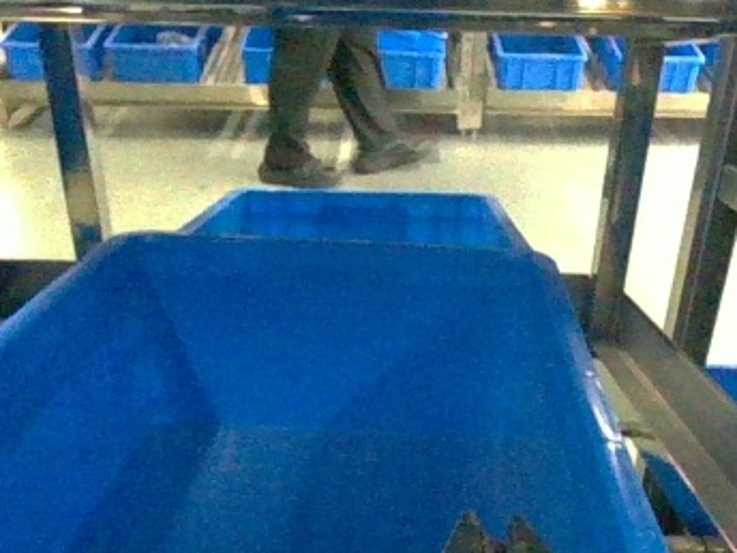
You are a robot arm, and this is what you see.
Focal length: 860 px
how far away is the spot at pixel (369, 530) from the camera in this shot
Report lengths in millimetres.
roughly 582 millimetres

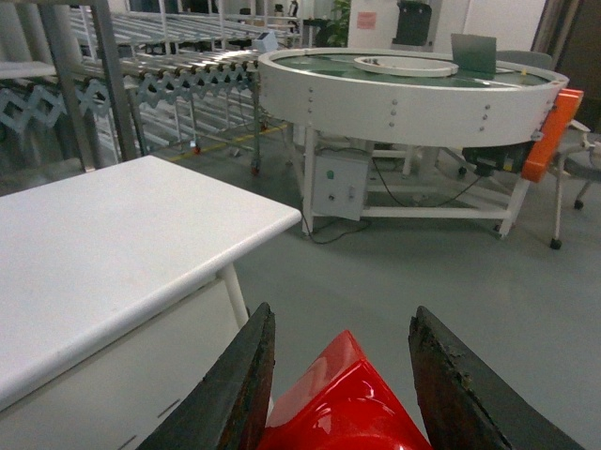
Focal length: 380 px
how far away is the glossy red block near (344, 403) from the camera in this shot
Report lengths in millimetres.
roughly 82 millimetres

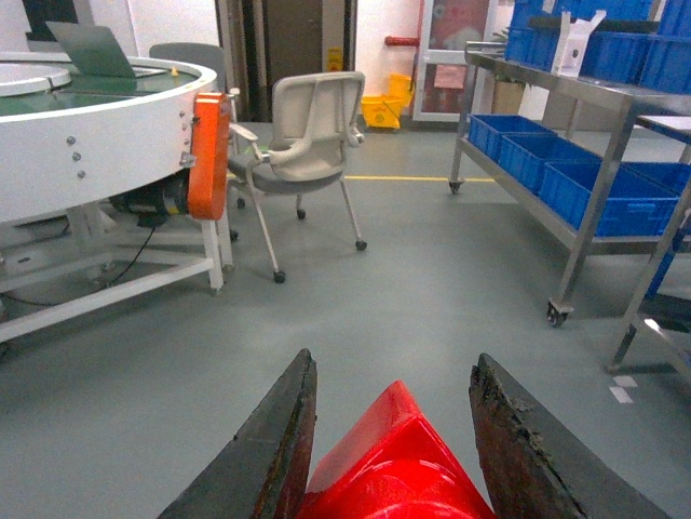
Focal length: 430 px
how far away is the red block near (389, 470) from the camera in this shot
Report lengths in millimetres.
roughly 81 millimetres

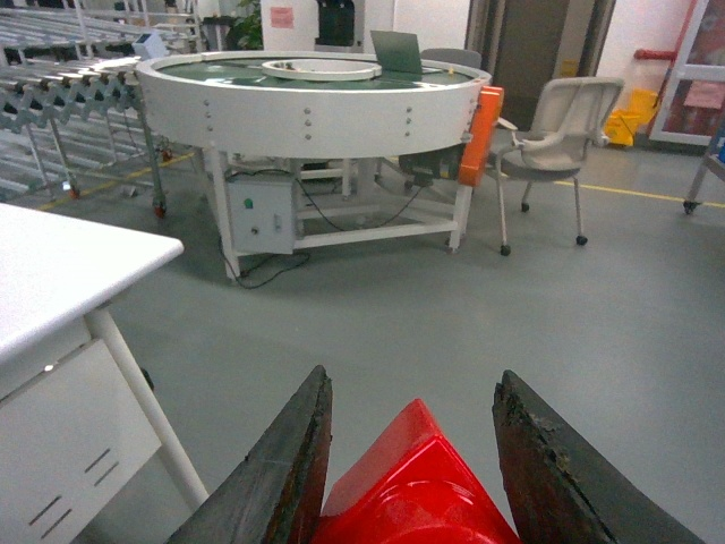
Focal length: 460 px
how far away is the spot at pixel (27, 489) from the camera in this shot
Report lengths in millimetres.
roughly 674 millimetres

